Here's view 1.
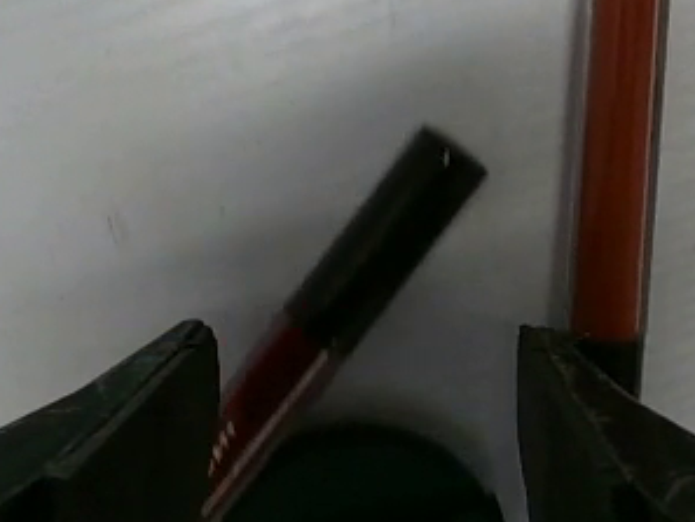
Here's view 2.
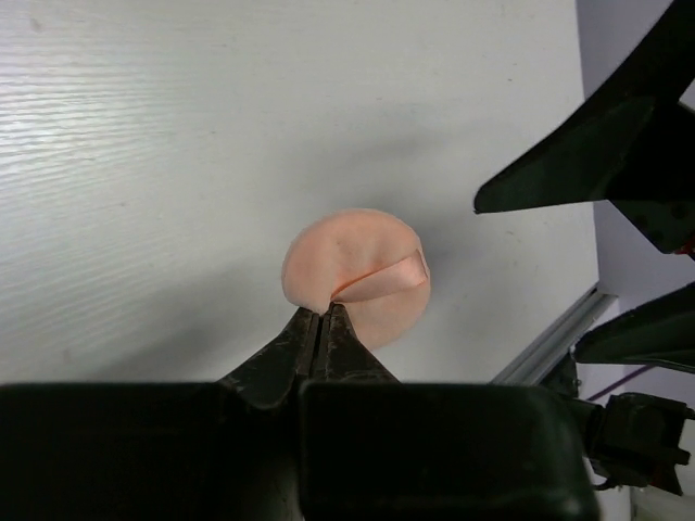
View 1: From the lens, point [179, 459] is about 0.125 metres away.
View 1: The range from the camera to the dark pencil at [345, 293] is 0.151 metres.
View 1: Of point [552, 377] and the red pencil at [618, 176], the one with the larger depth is the red pencil at [618, 176].
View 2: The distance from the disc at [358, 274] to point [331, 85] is 0.206 metres.
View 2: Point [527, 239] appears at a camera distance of 0.492 metres.
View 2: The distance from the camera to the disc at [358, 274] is 0.136 metres.
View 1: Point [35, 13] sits 0.151 metres from the camera.
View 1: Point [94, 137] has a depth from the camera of 0.156 metres.
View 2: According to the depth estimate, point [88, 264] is 0.206 metres from the camera.
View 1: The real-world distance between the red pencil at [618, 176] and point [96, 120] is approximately 0.086 metres.
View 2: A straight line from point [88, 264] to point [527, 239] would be 0.445 metres long.
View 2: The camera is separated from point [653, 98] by 0.160 metres.
